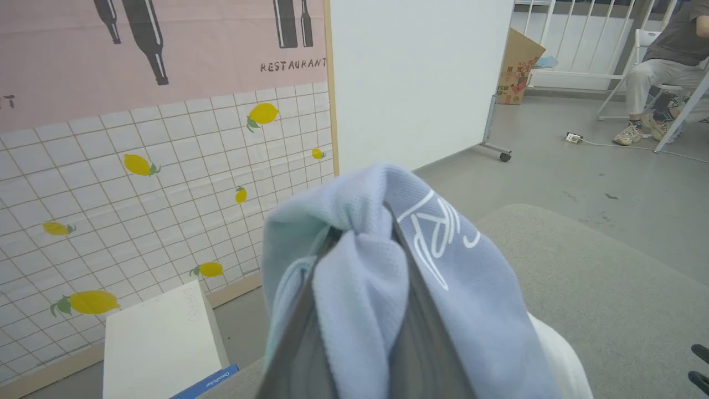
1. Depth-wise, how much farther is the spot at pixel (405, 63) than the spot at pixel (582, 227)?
The camera's distance to the spot at pixel (405, 63) is greater than its distance to the spot at pixel (582, 227) by 42.3 cm.
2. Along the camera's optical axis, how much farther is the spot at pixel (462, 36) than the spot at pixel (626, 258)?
Relative to the camera, the spot at pixel (462, 36) is deeper than the spot at pixel (626, 258) by 62.0 cm.
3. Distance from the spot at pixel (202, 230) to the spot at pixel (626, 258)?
The vector from the spot at pixel (626, 258) to the spot at pixel (202, 230) has a length of 89.6 cm.
